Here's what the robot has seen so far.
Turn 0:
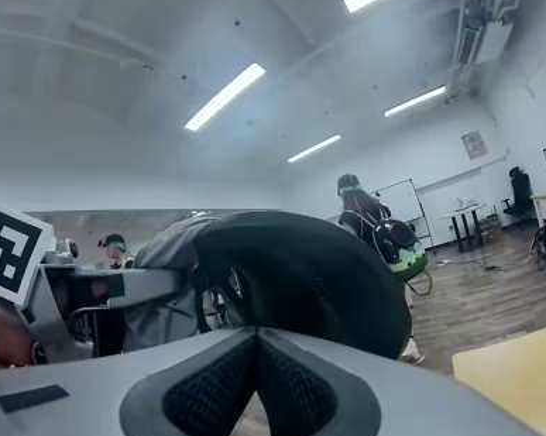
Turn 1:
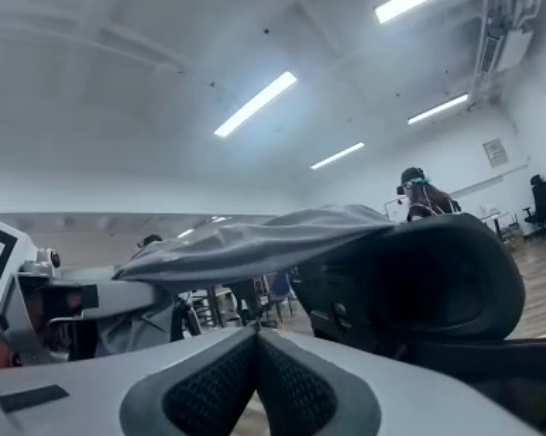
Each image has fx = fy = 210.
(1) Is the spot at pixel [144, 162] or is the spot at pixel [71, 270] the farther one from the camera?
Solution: the spot at pixel [71, 270]
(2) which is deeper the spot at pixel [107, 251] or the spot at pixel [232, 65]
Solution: the spot at pixel [107, 251]
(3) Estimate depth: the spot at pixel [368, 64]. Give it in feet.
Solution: 9.4 feet
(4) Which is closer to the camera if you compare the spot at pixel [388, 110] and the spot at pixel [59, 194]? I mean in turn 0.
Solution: the spot at pixel [59, 194]
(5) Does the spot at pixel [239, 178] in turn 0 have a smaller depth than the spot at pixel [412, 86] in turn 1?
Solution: no
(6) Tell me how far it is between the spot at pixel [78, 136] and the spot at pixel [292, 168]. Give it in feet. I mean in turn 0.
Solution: 16.8 feet
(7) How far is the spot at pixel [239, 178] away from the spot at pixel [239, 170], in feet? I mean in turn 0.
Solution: 0.8 feet
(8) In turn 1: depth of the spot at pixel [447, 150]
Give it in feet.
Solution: 13.0 feet
